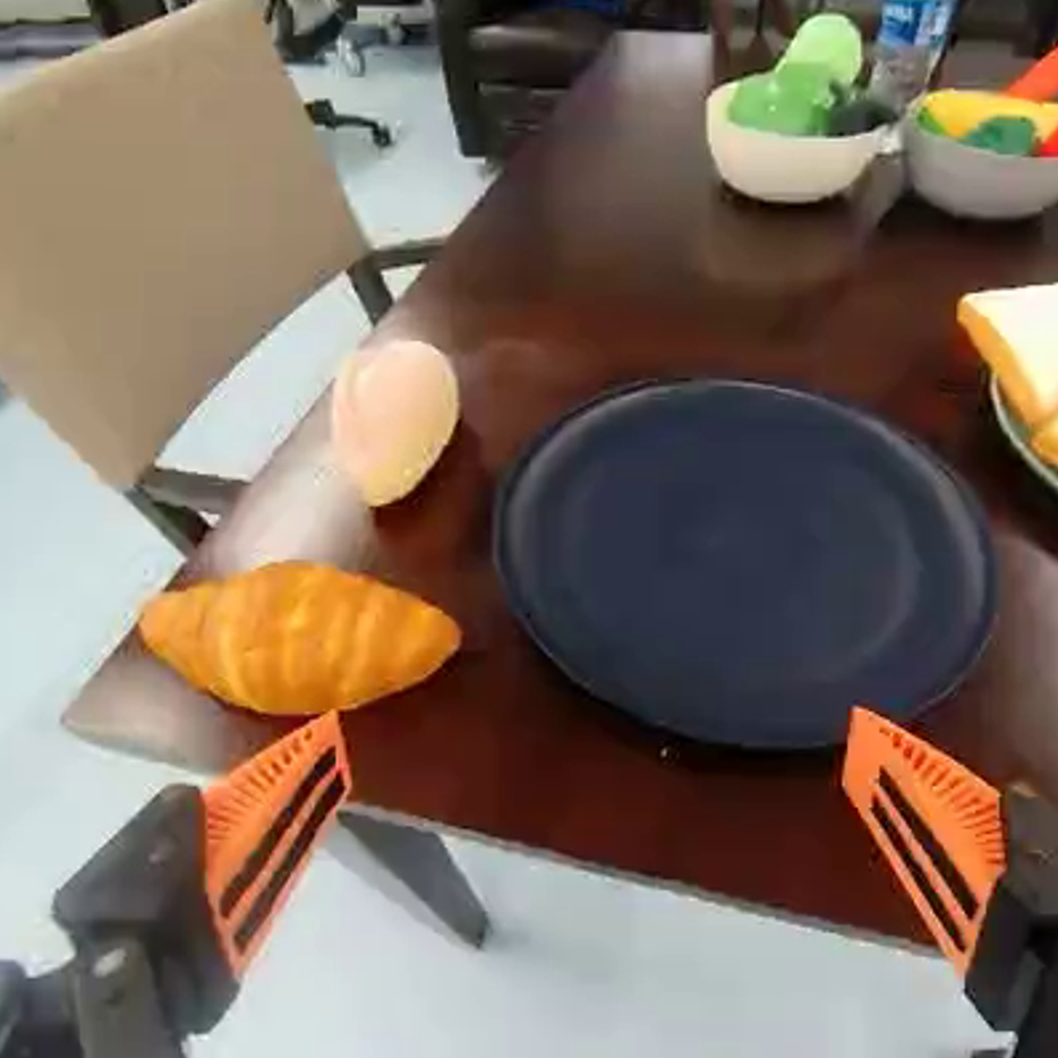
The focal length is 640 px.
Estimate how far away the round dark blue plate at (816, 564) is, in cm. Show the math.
Actual span ≈ 24.6 cm
Endpoints: (497, 564), (992, 564)
Apparent span = 992 - 497 = 495 px
Distance from the camera = focal length × actual span / apparent span = 640 × 24.6 / 495 = 31.8 cm
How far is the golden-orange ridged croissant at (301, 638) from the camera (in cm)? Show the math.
Actual span ≈ 13.9 cm
Endpoints: (145, 638), (459, 638)
Apparent span = 459 - 145 = 314 px
Distance from the camera = focal length × actual span / apparent span = 640 × 13.9 / 314 = 28.3 cm
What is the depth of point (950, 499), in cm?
34.2
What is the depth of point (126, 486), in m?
0.56
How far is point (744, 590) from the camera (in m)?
0.32
